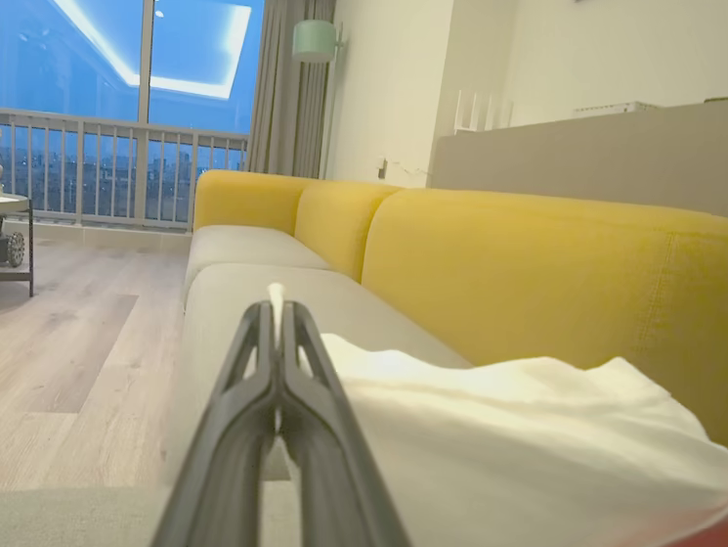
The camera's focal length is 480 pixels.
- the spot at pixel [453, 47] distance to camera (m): 1.82
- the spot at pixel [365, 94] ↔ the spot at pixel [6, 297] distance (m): 2.03
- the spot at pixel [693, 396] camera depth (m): 0.73
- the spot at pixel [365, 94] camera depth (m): 2.60
